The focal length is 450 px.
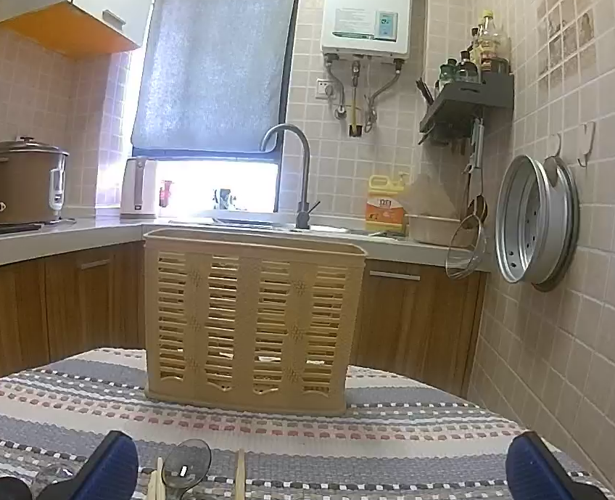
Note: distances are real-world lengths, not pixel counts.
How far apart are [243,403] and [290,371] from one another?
5.1 centimetres

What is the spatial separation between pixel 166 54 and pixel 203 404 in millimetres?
1881

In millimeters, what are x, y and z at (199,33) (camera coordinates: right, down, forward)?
(-487, -988, 1813)

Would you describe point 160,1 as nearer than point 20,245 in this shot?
No

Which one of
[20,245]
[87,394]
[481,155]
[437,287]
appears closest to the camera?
[87,394]

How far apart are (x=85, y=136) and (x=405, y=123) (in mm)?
1300

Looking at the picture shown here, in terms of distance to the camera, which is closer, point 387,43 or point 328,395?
point 328,395

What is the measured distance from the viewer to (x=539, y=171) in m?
0.723

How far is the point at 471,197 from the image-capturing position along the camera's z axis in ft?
3.854

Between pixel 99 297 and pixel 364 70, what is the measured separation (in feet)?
4.289

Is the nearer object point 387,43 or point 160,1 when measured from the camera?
point 387,43

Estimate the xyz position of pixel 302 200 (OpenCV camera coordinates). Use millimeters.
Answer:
(-18, -183, 1650)

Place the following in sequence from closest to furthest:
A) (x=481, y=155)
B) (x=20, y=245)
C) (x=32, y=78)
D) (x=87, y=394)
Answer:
(x=87, y=394) < (x=20, y=245) < (x=481, y=155) < (x=32, y=78)

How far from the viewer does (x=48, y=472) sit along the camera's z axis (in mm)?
240

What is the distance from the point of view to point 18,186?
1072mm

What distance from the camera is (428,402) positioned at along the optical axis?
409 mm

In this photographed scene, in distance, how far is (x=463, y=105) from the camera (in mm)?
1118

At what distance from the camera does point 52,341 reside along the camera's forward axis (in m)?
0.896

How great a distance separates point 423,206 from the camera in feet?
4.501

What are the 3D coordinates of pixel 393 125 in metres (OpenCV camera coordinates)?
(0.341, -0.514, 1.751)

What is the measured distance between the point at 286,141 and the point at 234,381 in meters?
1.544

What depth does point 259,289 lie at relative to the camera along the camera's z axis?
356mm

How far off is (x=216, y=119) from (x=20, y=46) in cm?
89.5
